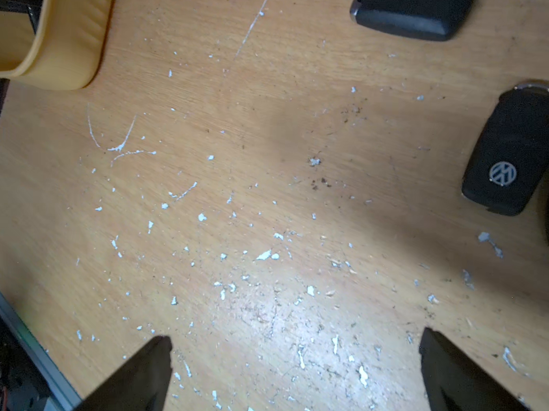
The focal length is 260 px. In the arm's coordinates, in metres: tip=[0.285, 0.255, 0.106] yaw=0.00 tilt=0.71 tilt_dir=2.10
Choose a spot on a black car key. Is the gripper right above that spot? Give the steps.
Black car key: at (514, 148)
Where the gripper would land: (347, 294)
Gap right in the image: about 0.095 m
Gap up in the image: about 0.082 m
Image right, in the arm's axes = (cos(yaw), sin(yaw)) = (cos(0.00), sin(0.00)) = (1.000, 0.000)
Image up, in the arm's axes = (-sin(yaw), cos(yaw)) = (0.000, 1.000)
Move = gap right * image right + gap up * image up = 0.095 * (1.000, 0.000) + 0.082 * (0.000, 1.000) = (0.095, 0.082) m
New position = tip + move = (0.285, 0.255) + (0.095, 0.082) = (0.380, 0.337) m
Length of the move = sqrt(0.095^2 + 0.082^2) = 0.125 m
Lined up (within 0.02 m)? 0.125 >= 0.02, so no
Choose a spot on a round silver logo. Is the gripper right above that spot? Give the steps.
Round silver logo: at (501, 171)
Where the gripper would land: (347, 294)
Gap right in the image: about 0.088 m
Gap up in the image: about 0.071 m
Image right, in the arm's axes = (cos(yaw), sin(yaw)) = (cos(0.00), sin(0.00)) = (1.000, 0.000)
Image up, in the arm's axes = (-sin(yaw), cos(yaw)) = (0.000, 1.000)
Move = gap right * image right + gap up * image up = 0.088 * (1.000, 0.000) + 0.071 * (0.000, 1.000) = (0.088, 0.071) m
New position = tip + move = (0.285, 0.255) + (0.088, 0.071) = (0.373, 0.326) m
Length of the move = sqrt(0.088^2 + 0.071^2) = 0.113 m
Lined up (within 0.02 m)? 0.113 >= 0.02, so no
